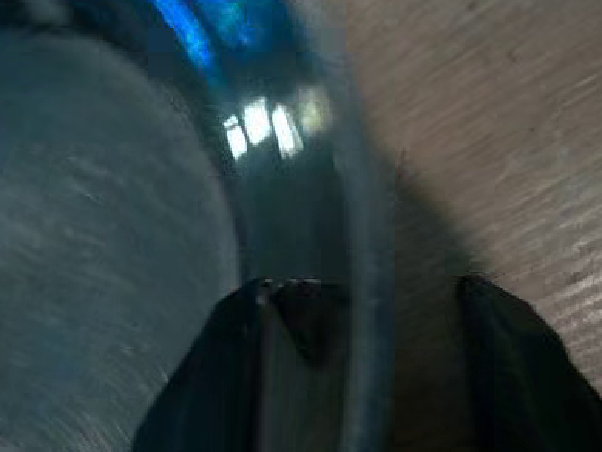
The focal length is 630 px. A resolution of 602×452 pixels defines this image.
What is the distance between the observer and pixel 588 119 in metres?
0.099

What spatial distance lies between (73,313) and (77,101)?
43mm

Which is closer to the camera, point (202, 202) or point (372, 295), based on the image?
point (372, 295)

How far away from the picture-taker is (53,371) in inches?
4.71

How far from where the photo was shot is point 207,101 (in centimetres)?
11.2

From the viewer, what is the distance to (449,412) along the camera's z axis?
0.327 feet

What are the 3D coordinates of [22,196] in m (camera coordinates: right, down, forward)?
(-0.058, -0.006, 0.127)

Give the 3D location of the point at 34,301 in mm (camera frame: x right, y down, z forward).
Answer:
(-53, 15, 123)

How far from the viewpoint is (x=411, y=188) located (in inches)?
4.31

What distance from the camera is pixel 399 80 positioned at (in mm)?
113

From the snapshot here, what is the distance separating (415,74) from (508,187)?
1.04 inches

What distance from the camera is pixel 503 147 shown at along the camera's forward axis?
10.4cm

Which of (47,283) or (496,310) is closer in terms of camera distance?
(496,310)

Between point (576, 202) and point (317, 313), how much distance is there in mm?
45

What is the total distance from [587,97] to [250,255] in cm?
6.2

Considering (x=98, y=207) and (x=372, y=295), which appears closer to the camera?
(x=372, y=295)

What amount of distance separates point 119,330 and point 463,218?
2.65 inches

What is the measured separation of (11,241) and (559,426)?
0.107 meters

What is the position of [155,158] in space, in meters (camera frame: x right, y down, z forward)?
(-0.028, -0.013, 0.119)

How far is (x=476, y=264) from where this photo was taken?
10.3 centimetres

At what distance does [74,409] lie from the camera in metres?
0.117
